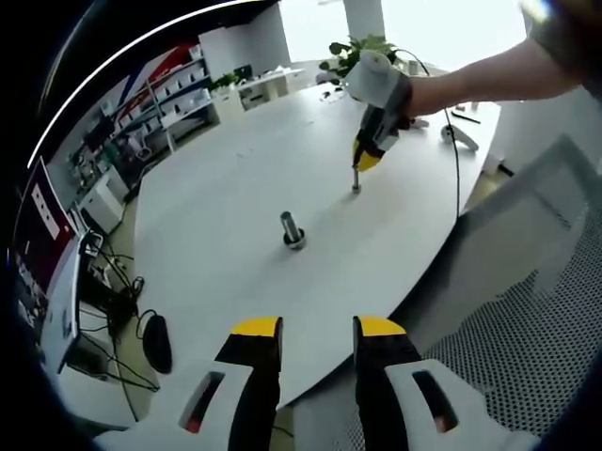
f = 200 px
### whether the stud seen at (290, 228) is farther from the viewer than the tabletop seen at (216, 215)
no

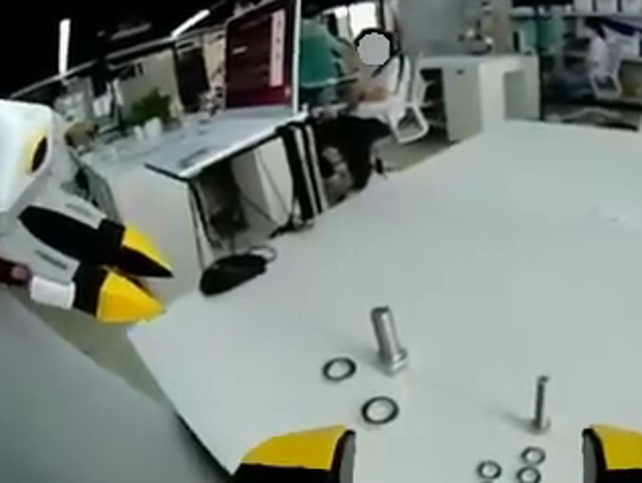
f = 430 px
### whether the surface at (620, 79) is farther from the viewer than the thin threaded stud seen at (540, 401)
yes

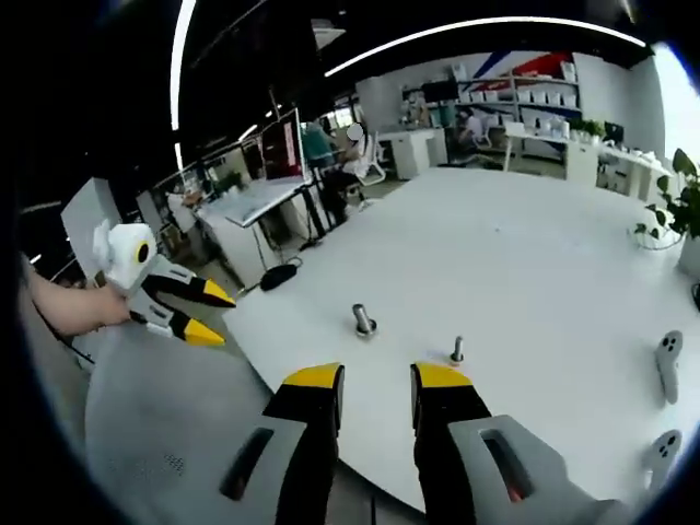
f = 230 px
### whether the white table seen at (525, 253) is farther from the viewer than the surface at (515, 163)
no

